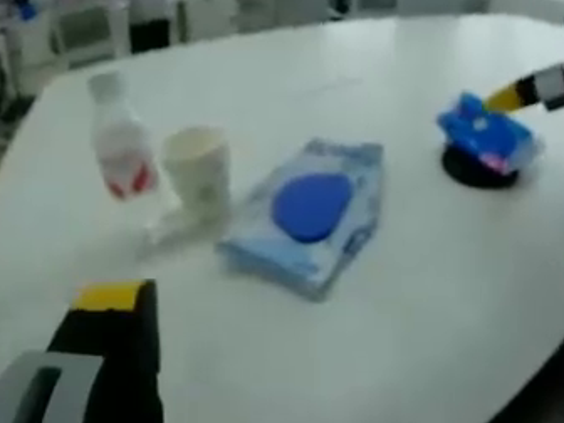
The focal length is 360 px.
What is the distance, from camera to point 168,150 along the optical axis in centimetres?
33.6

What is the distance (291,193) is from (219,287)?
135mm

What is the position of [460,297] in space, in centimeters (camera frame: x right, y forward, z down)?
(14.4, 26.9, 7.9)

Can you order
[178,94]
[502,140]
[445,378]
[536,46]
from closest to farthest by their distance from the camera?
1. [445,378]
2. [502,140]
3. [178,94]
4. [536,46]

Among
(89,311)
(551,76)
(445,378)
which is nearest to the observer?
(89,311)

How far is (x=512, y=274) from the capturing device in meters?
0.274

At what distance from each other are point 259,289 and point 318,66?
619 millimetres

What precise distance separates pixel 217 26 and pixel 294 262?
315.7 centimetres

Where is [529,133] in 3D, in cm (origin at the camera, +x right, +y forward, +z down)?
(28.9, 33.9, -8.2)

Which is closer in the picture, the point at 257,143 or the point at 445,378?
the point at 445,378

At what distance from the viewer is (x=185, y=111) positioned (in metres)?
0.613

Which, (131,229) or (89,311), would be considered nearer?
(89,311)

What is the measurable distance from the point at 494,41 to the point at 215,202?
3.781 feet

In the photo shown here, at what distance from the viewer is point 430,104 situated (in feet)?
1.863

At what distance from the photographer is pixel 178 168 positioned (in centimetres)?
32.9

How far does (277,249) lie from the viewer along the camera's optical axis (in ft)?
1.089

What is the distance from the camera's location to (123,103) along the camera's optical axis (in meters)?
0.283

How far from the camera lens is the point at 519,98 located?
291 mm

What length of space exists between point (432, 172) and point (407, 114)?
171 millimetres

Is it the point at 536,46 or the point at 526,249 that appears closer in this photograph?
the point at 526,249

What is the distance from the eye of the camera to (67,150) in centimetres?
53.2

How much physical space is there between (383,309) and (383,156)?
0.240 m

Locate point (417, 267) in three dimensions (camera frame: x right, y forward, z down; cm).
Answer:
(11.8, 30.4, 5.4)
